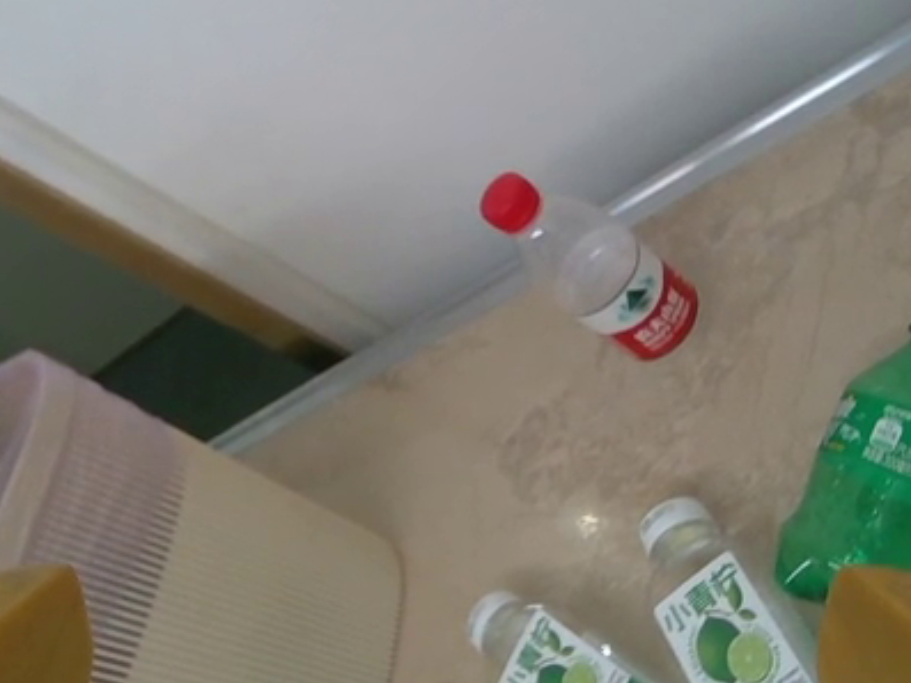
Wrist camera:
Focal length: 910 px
Input: Can you tell me whether the green bottle at 898,448 or the red-capped bottle at 606,278 is closer to the camera? Format: JSON
Output: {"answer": "green bottle"}
Input: For a 1 inch opening, is the red-capped bottle at 606,278 narrow enough? Format: JSON
Output: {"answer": false}
